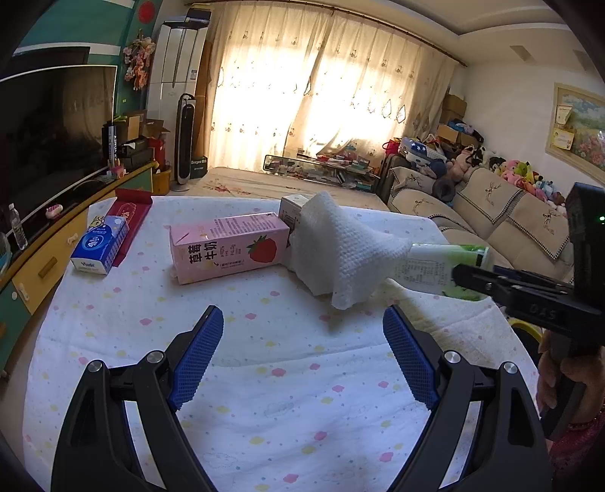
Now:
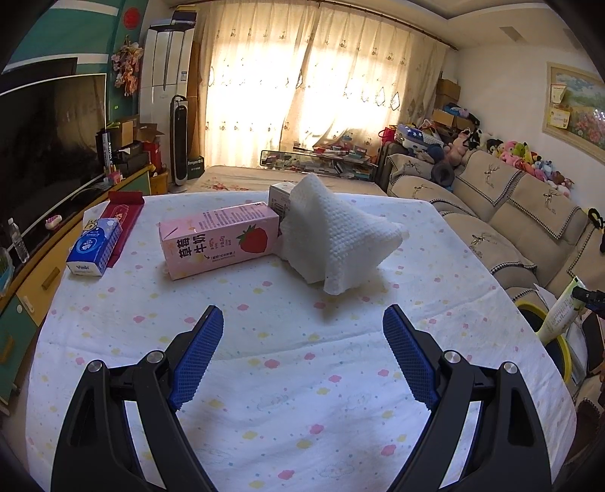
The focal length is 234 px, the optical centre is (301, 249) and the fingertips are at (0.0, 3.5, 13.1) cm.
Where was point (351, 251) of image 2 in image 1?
[359, 269]
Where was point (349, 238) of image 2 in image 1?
[358, 256]
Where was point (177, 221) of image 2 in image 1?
[188, 226]
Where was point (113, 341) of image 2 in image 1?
[118, 342]
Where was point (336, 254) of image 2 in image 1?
[345, 271]
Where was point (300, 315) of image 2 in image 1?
[306, 327]
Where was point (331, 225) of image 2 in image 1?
[341, 243]
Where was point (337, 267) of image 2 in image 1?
[346, 284]
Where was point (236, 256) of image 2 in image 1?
[245, 264]
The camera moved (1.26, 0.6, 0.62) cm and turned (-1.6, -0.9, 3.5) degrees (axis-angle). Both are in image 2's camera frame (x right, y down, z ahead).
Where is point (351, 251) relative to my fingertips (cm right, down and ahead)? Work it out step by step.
Same point in image 1: (359, 269)
Lens distortion: small
With the camera's turn undone = (359, 269) rotated by (1.6, 0.9, -3.5) degrees = (364, 259)
Disparity in x = 364 - 351 = 13 px
Pixels from centre = 364 - 301 = 63 px
Depth = (focal length * move right - pixels from centre * move ahead) / disparity = (234 * 1.26 - 63 * 0.62) / 13 = (294.84 - 39.06) / 13 = 255.78 / 13 = 19.7 cm
Right of the camera = (x - centre x) * depth / focal length = (351 - 301) * 19.7 / 234 = 4.2 cm
Down from the camera = (y - centre y) * depth / focal length = (251 - 249) * 19.7 / 234 = 0.2 cm
Offset = (right, down, depth) - fingertips = (4.2, 0.2, 19.7) - (0.0, 3.5, 13.1) = (4.2, -3.3, 6.6) cm
Would closing now pinch that exact spot? no
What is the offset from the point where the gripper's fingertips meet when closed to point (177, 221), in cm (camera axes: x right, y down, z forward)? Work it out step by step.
Same point in image 1: (188, 226)
Lens distortion: too large to triangulate
Depth: about 20.8 cm
Right of the camera: about -12.3 cm
Down from the camera: about -2.8 cm
Offset = (right, down, depth) - fingertips = (-12.3, -2.8, 20.8) - (0.0, 3.5, 13.1) = (-12.3, -6.3, 7.7) cm
Would closing now pinch that exact spot? no
